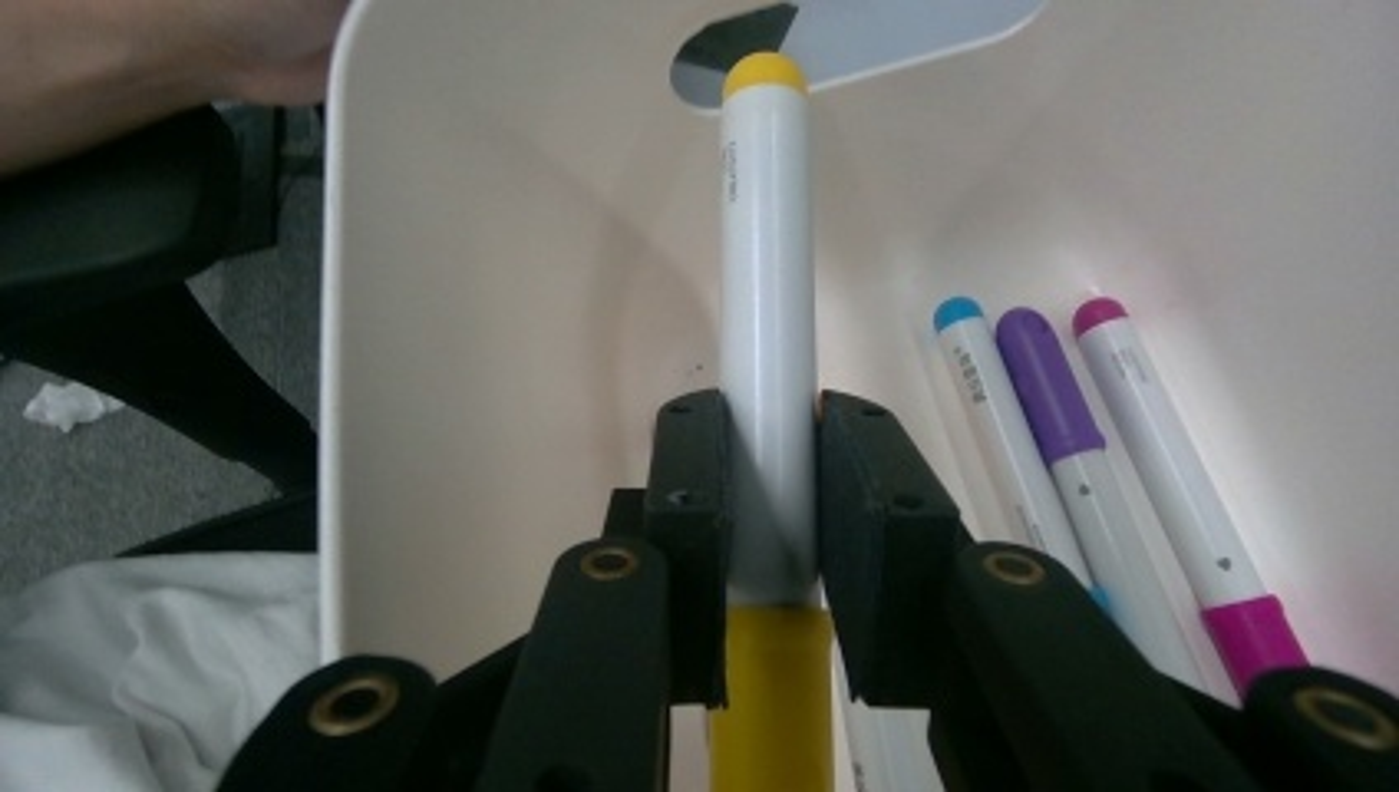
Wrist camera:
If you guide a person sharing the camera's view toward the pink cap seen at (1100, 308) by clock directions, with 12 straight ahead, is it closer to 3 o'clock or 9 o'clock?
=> 3 o'clock
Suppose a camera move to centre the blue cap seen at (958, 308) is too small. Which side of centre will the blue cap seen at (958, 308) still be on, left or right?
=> right
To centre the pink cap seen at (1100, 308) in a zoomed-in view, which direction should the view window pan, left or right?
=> right
